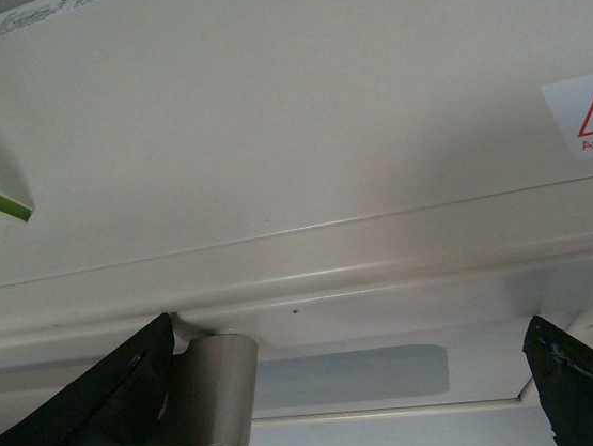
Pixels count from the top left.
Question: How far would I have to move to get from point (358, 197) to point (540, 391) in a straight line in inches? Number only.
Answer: 2.4

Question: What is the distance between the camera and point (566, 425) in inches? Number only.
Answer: 3.3

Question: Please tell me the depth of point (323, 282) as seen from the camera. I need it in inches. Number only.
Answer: 3.5

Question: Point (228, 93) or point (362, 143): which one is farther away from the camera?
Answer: point (228, 93)

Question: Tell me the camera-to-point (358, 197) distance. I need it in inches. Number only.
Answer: 3.7

